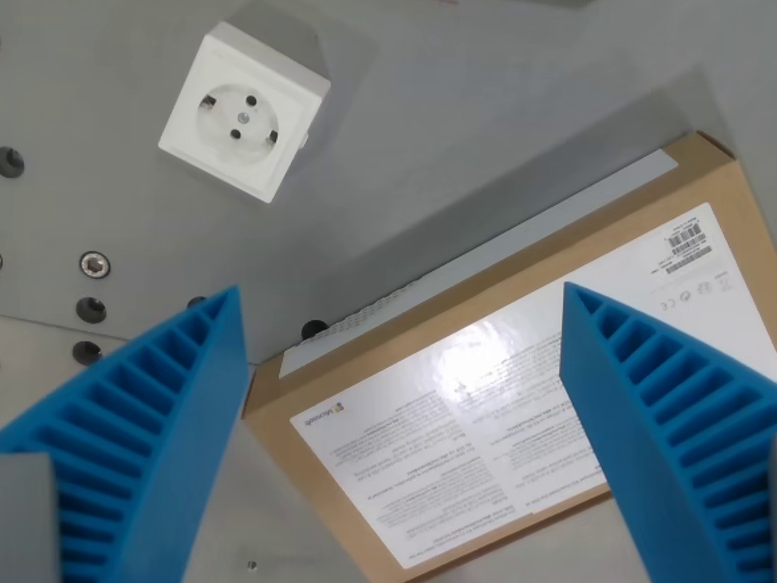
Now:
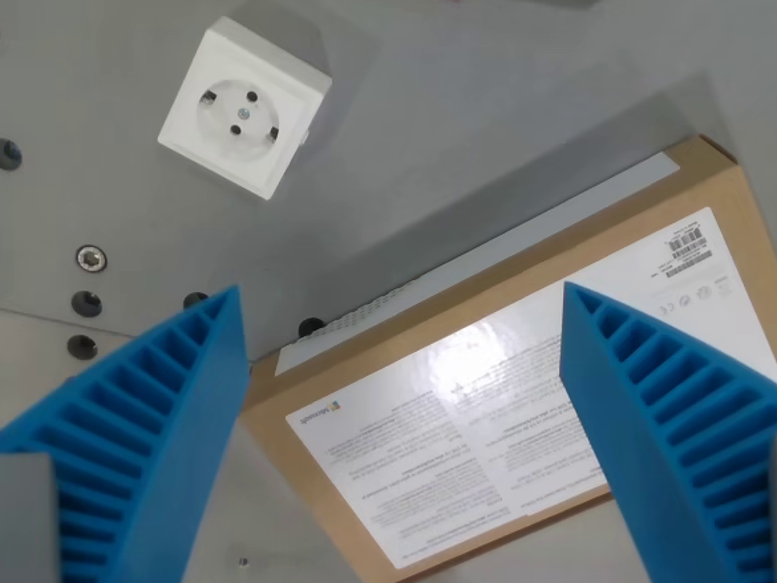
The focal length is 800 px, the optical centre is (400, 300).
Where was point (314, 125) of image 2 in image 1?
[313, 128]
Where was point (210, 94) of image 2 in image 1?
[209, 99]
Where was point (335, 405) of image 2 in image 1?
[339, 407]
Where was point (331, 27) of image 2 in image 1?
[328, 30]
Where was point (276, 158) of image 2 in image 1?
[276, 161]
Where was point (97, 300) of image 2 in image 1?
[101, 306]
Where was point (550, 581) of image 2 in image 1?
[557, 578]
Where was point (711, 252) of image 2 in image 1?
[710, 248]
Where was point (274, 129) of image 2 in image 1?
[273, 132]
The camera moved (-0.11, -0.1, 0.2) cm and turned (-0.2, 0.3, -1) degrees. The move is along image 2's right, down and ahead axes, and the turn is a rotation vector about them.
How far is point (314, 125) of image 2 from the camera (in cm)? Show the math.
Match in image 1: (313, 128)
Lens distortion: small
With the camera's turn undone = (313, 128) rotated by (0.2, -0.3, 1) degrees = (312, 123)
Disparity in x = 312 - 314 = -2 px, too small to triangulate
Estimated depth ≈ 43.9 cm
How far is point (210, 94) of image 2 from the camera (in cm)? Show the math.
Match in image 1: (209, 99)
Lens distortion: small
With the camera's turn undone = (209, 99) rotated by (0.2, -0.3, 1) degrees = (208, 92)
Disparity in x = 208 - 210 = -2 px, too small to triangulate
Estimated depth ≈ 39.3 cm
